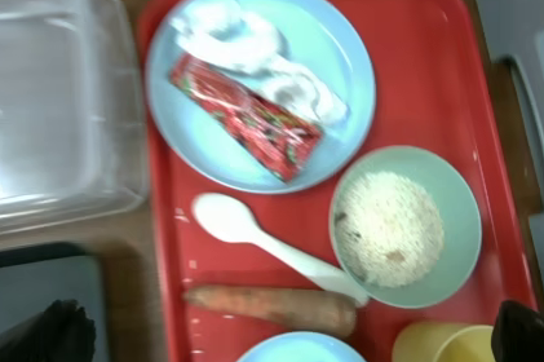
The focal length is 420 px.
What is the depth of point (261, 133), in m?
0.33
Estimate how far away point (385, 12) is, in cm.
39.1
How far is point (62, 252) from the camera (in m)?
0.31
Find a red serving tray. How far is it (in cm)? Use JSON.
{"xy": [405, 10], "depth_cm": 39.5}
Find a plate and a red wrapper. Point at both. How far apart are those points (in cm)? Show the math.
Plate: at (324, 44), depth: about 36.6 cm
Red wrapper: at (275, 135), depth: about 33.1 cm
Offset across the image: about 9.2 cm
Depth offset = 36.6 - 33.1 = 3.5 cm
Straight-line distance = sqrt(offset across the image^2 + depth offset^2) = sqrt(9.2^2 + 3.5^2) = 9.8 cm
